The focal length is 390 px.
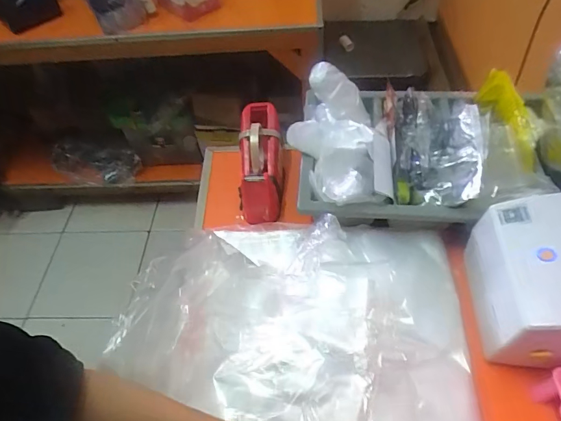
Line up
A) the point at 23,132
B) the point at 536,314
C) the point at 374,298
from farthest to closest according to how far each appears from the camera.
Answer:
1. the point at 23,132
2. the point at 374,298
3. the point at 536,314

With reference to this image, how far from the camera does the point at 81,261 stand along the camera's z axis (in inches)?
64.58

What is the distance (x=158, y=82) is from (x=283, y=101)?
0.42 metres

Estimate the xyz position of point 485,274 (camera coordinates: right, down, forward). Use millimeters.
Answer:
(269, 84, 519)

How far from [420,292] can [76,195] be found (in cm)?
147.2

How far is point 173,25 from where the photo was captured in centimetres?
105.4

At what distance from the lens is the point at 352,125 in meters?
0.64

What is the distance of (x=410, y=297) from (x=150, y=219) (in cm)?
133.7

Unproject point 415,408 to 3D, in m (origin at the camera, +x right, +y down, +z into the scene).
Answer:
(0.165, 0.240, 0.480)

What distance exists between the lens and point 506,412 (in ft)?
1.70

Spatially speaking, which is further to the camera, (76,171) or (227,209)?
(76,171)

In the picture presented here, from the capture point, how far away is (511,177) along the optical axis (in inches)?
22.85

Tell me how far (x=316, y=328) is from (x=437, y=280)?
0.18 m

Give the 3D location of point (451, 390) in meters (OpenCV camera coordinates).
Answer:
(0.215, 0.226, 0.496)

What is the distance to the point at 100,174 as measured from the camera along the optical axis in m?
1.55

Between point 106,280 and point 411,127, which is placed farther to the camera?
point 106,280

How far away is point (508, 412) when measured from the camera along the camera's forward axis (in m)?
0.52

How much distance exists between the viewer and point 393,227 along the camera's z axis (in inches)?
24.52

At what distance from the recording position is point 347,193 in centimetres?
55.4

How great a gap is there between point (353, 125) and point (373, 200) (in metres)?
0.14

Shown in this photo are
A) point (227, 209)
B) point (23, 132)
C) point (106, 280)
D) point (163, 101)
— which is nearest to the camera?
point (227, 209)

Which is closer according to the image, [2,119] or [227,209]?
[227,209]

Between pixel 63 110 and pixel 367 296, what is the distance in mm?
1410
